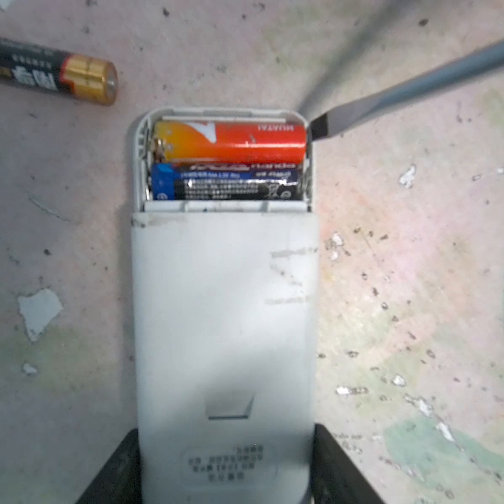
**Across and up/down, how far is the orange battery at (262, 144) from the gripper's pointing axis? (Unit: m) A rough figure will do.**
right by 0.01 m / up by 0.08 m

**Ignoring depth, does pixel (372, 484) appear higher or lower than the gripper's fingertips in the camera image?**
lower

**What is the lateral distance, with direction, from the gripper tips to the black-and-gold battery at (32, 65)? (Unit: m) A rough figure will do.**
left by 0.05 m

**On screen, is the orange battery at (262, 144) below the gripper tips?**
no

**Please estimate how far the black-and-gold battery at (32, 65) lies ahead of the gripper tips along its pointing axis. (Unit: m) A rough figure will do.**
approximately 0.04 m

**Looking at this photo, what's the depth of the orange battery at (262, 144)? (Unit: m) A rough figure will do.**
approximately 0.08 m

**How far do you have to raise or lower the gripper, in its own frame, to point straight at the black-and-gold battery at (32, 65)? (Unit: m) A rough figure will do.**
up by 0.10 m

